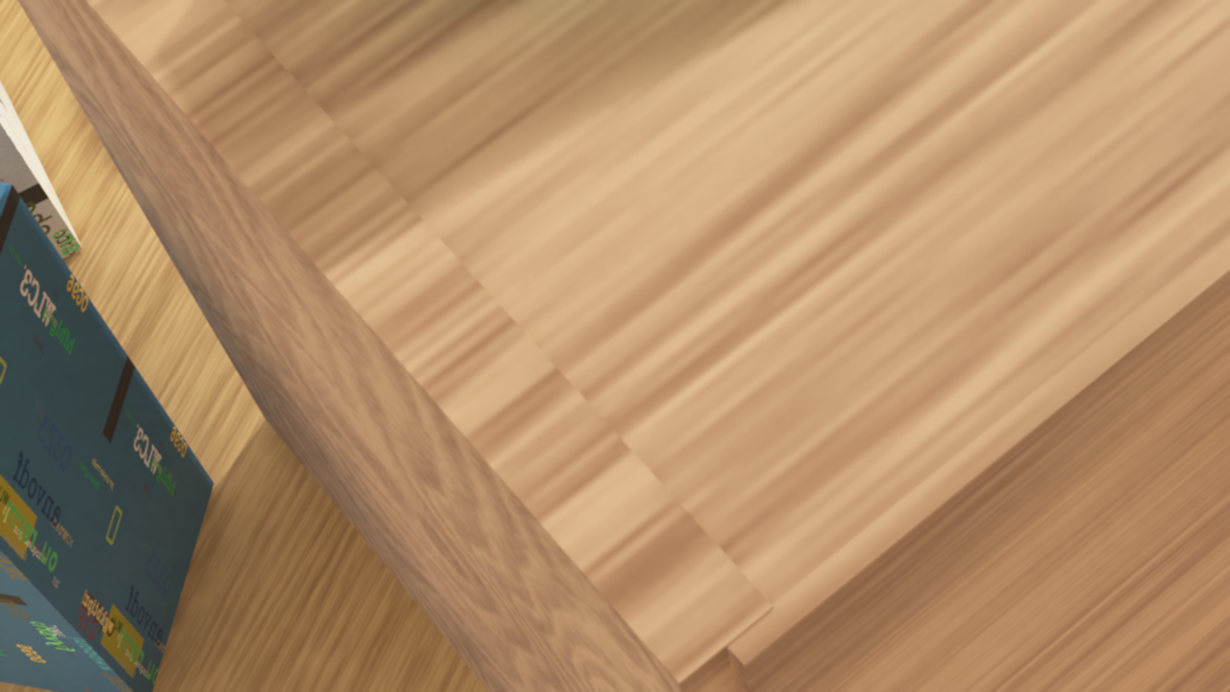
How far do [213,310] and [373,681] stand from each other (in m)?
0.108

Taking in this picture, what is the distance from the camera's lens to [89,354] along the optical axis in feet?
1.736

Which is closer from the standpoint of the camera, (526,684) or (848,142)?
(848,142)

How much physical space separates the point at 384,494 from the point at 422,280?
0.488 feet

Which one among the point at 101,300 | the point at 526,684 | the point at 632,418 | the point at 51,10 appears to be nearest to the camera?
the point at 632,418

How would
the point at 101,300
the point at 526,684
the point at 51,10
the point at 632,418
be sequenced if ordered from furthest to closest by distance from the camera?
1. the point at 101,300
2. the point at 526,684
3. the point at 51,10
4. the point at 632,418

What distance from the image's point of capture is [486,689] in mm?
585

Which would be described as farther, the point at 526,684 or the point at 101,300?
the point at 101,300

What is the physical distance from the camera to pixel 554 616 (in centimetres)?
37.1

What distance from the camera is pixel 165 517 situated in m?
0.587

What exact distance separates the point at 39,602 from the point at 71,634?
0.070 ft

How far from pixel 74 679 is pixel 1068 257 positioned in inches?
13.10

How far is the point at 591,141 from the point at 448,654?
10.66 inches

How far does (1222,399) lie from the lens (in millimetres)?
369

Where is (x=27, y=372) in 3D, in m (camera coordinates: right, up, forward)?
(-0.122, -0.005, 0.499)

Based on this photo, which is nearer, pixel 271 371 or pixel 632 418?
pixel 632 418

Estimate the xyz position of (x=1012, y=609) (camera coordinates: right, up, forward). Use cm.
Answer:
(6.2, -4.1, 37.6)

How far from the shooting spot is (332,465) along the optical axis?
1.776 feet

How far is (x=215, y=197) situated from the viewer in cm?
38.9

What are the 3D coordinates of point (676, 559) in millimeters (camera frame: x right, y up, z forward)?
(8, -28, 313)

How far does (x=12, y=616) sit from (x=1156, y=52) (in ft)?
1.021

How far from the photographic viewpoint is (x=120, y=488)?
55.6cm

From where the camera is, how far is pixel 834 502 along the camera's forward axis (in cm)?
31.5
